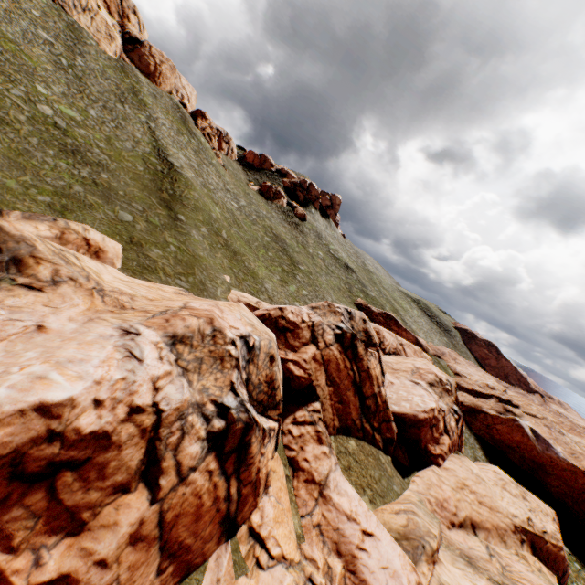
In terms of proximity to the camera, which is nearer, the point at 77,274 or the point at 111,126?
the point at 77,274

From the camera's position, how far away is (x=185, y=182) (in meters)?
35.9

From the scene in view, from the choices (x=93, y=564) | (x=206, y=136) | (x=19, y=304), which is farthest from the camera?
(x=206, y=136)

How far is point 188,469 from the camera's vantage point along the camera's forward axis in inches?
407

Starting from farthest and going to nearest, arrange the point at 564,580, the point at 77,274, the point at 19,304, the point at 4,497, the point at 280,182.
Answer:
the point at 280,182, the point at 564,580, the point at 77,274, the point at 19,304, the point at 4,497

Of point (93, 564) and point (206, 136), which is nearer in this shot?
point (93, 564)

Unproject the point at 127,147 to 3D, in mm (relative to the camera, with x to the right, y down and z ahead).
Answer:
(-18632, -16361, 33031)

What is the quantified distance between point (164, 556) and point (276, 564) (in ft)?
20.4

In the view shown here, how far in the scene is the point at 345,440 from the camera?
76.8 feet

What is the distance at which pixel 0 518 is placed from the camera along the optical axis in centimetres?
705

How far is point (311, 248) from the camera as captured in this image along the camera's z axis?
5891cm

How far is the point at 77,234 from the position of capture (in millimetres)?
17812

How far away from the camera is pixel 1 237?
45.2ft

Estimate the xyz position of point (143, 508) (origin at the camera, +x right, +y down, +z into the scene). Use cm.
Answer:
(-459, 664, 898)

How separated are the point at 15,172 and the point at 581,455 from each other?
75.0m

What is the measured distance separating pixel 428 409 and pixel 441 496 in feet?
23.0

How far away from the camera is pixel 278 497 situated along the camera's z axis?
1588 cm

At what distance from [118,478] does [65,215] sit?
19868 mm

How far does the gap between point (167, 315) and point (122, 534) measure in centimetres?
822

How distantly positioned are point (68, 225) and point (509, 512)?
41.4m

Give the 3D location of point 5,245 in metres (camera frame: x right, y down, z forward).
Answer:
(-13.40, -2.20, 13.68)

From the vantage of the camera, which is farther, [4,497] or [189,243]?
[189,243]

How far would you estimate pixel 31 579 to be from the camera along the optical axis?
708 cm
